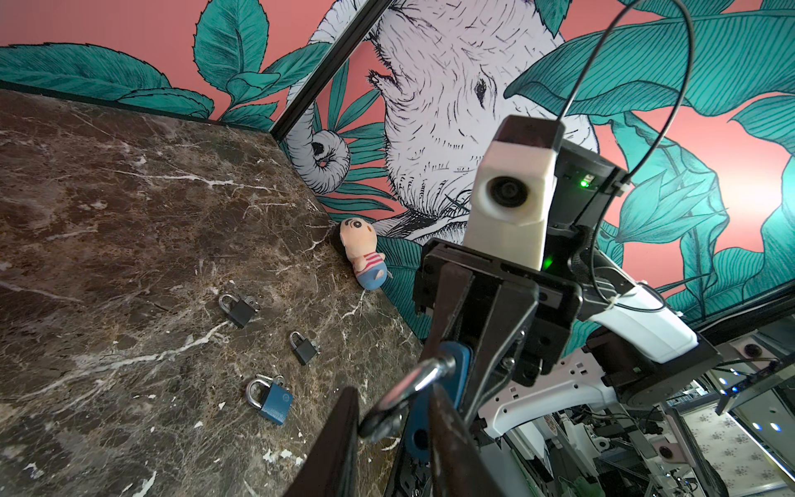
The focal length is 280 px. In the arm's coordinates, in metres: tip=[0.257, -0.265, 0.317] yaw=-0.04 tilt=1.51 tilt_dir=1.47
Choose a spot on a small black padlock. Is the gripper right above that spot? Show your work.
Small black padlock: pixel (241, 311)
Spot straight below the gripper: (386, 400)
Error right in the picture ≈ -0.006 m
Error up in the picture ≈ 0.241 m
Picture right, in the arm's axes = (cos(yaw), sin(yaw)) = (cos(-0.04), sin(-0.04)) = (0.999, -0.040)
Picture up, in the arm's axes = (-sin(yaw), cos(yaw)) = (0.040, 0.999)
Move = error right × picture right + error up × picture up = -0.006 × (0.999, -0.040) + 0.241 × (0.040, 0.999) = (0.004, 0.241) m
New position = tip + move = (0.257, -0.265) + (0.004, 0.241) = (0.261, -0.024) m
Distance to move = √(0.004² + 0.241²) = 0.241 m
Lined up (within 0.02 m)? 0.241 ≥ 0.02, so no
